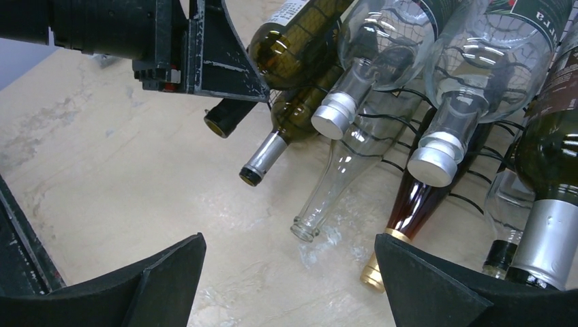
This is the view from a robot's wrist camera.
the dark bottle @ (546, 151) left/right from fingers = 18.8 centimeters to the right
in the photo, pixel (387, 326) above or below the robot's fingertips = Below
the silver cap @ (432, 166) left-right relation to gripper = Right
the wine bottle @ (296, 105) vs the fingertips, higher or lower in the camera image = Higher
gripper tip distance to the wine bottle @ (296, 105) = 26.6 centimeters
